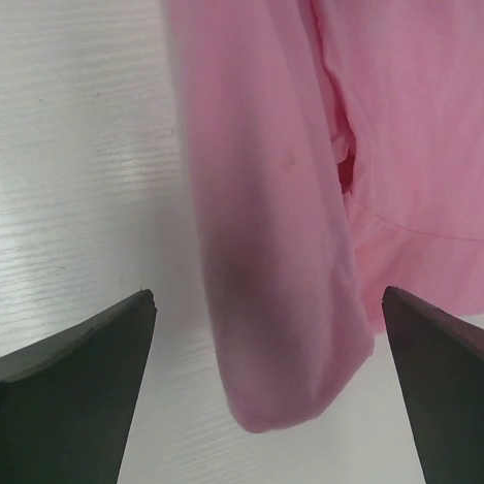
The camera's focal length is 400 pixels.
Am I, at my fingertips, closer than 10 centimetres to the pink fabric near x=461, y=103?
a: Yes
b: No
b
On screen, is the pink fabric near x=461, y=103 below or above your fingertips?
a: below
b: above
b
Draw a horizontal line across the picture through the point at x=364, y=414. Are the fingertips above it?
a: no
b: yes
b
